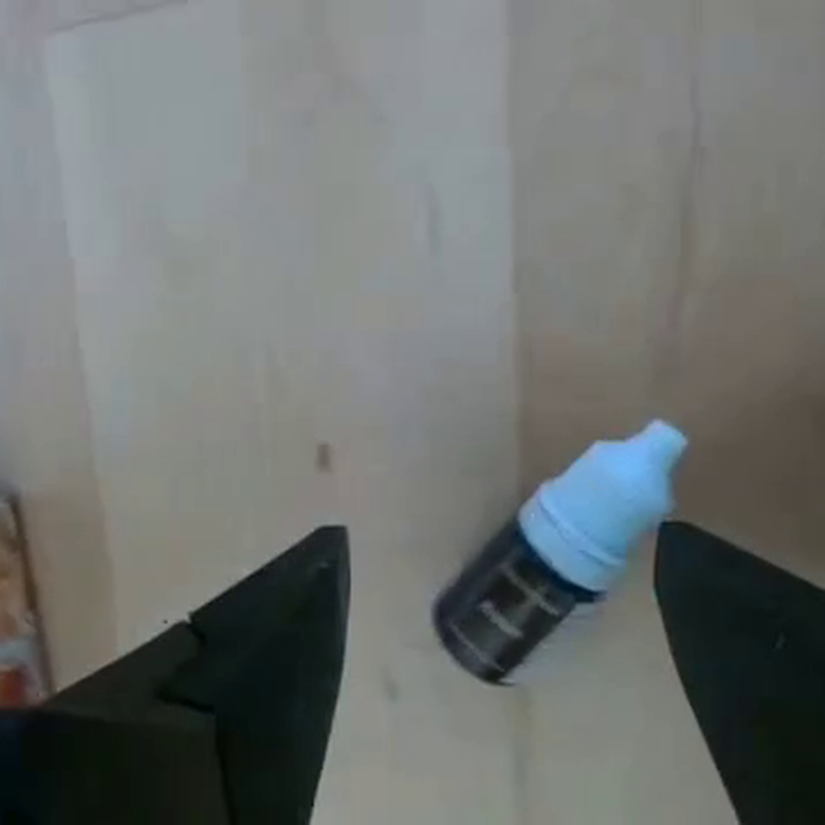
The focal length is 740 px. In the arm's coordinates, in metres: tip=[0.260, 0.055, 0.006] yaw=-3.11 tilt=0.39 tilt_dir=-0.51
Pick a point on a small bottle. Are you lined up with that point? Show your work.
Small bottle: at (548, 564)
Spot straight below the gripper: (507, 538)
Gap right in the image ≈ 0.006 m
Gap up in the image ≈ -0.003 m
Image right, in the arm's axes = (cos(yaw), sin(yaw)) = (cos(-3.11), sin(-3.11)) = (-1.000, -0.032)
Image up, in the arm's axes = (-sin(yaw), cos(yaw)) = (0.032, -1.000)
Move = gap right × image right + gap up × image up = 0.006 × (-1.000, -0.032) + (-0.003) × (0.032, -1.000) = (-0.006, 0.003) m
Target = tip + move = (0.260, 0.055) + (-0.006, 0.003) = (0.254, 0.058) m
Length of the move = √((-0.006)² + 0.003²) = 0.007 m
Lined up (within 0.02 m)? 0.007 < 0.02, so yes
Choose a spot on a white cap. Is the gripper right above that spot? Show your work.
White cap: at (590, 514)
Spot straight below the gripper: (507, 538)
Gap right in the image ≈ 0.012 m
Gap up in the image ≈ 0.006 m
Image right, in the arm's axes = (cos(yaw), sin(yaw)) = (cos(-3.11), sin(-3.11)) = (-1.000, -0.032)
Image up, in the arm's axes = (-sin(yaw), cos(yaw)) = (0.032, -1.000)
Move = gap right × image right + gap up × image up = 0.012 × (-1.000, -0.032) + 0.006 × (0.032, -1.000) = (-0.012, -0.006) m
Target = tip + move = (0.260, 0.055) + (-0.012, -0.006) = (0.248, 0.049) m
Length of the move = √((-0.012)² + (-0.006)²) = 0.013 m
Lined up (within 0.02 m)? 0.013 < 0.02, so yes
